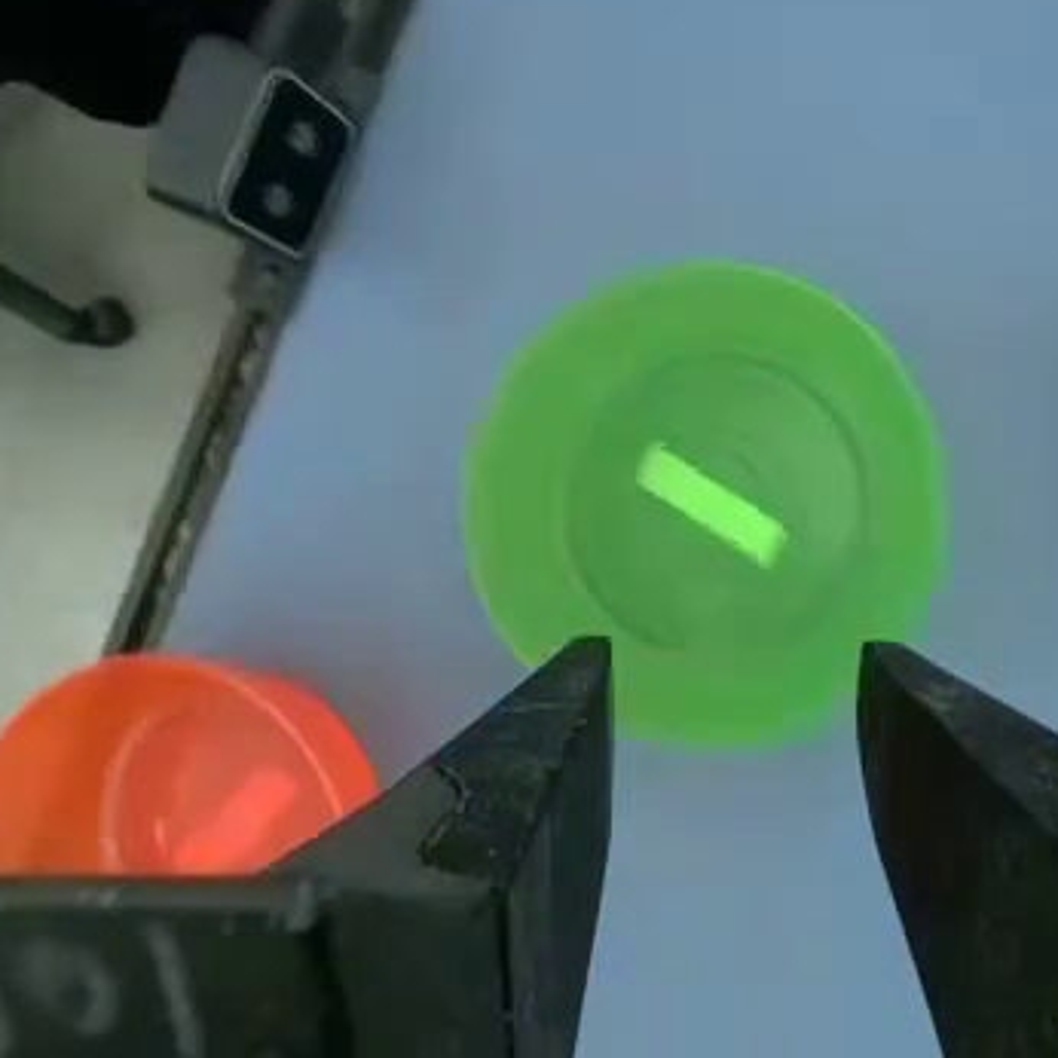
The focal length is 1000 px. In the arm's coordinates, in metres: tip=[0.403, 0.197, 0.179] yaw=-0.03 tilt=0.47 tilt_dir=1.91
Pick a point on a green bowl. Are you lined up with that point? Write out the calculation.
Green bowl: pixel (707, 649)
Going straight down, the gripper lands at: (792, 628)
Offset right in the image ≈ -0.024 m
Offset up in the image ≈ -0.006 m
Image right, in the arm's axes = (cos(yaw), sin(yaw)) = (cos(-0.03), sin(-0.03)) = (1.000, -0.030)
Image up, in the arm's axes = (-sin(yaw), cos(yaw)) = (0.030, 1.000)
Move = offset right * image right + offset up * image up = -0.024 * (1.000, -0.030) + (-0.006) * (0.030, 1.000) = (-0.024, -0.005) m
Target = tip + move = (0.403, 0.197) + (-0.024, -0.005) = (0.379, 0.192) m
Distance to move = sqrt((-0.024)^2 + (-0.005)^2) = 0.025 m
Lined up (within 0.02 m)? 0.025 >= 0.02, so no
